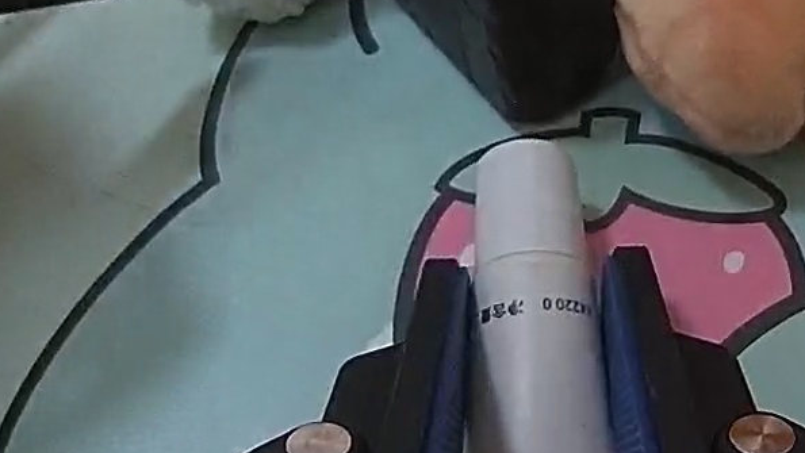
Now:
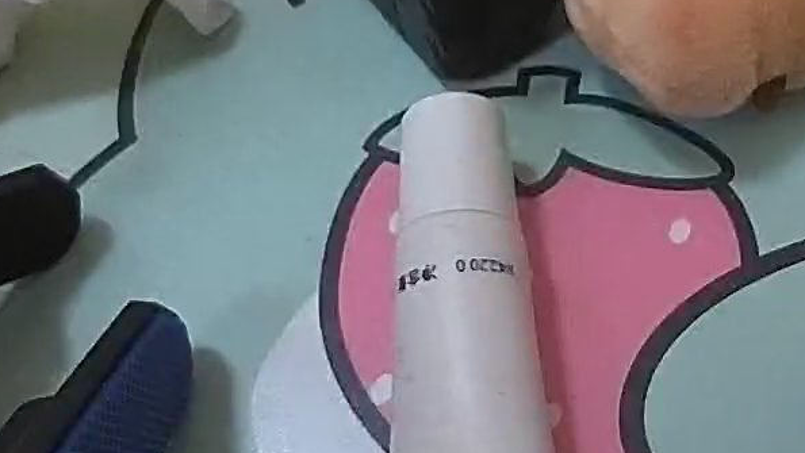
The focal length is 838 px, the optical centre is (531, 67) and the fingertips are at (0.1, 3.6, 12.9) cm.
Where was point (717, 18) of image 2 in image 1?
[766, 57]
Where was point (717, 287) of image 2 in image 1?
[769, 315]
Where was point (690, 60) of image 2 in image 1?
[741, 98]
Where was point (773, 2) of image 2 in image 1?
out of view
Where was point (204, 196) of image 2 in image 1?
[285, 235]
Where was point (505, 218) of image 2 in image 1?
[574, 257]
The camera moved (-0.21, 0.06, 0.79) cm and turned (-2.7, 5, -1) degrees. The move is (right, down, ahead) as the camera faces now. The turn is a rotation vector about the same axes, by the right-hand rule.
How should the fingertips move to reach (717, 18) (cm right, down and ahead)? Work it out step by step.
Match in image 1: (766, 57)
Lens distortion: small
With the camera's turn undone = (766, 57) rotated by (2.7, -5, 1) degrees = (690, 21)
Parallax in x = 690 - 717 = -27 px
Pixels from centre = 690 - 531 = 159 px
Depth = (focal length * move right - pixels from centre * move ahead) / parallax = (838 * (-0.21) - 159 * 0.79) / (-27) = (-175.98 - 125.61) / (-27) = -301.59 / (-27) = 11.2 cm
Right of the camera = (x - centre x) * depth / focal length = (717 - 531) * 11.2 / 838 = 2.5 cm
Down from the camera = (y - centre y) * depth / focal length = (18 - 67) * 11.2 / 838 = -0.7 cm
Offset = (right, down, depth) - fingertips = (2.5, -0.7, 11.2) - (0.1, 3.6, 12.9) = (2.4, -4.3, -1.7) cm
Between the fingers? no
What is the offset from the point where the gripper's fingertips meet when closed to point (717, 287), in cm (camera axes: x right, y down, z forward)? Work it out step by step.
Match in image 1: (769, 315)
Lens distortion: too large to triangulate
Estimated depth ~ 12.2 cm
Right of the camera ~ 2.8 cm
Down from the camera ~ 3.4 cm
Offset = (right, down, depth) - fingertips = (2.8, 3.4, 12.2) - (0.1, 3.6, 12.9) = (2.7, -0.2, -0.7) cm
Between the fingers? maybe
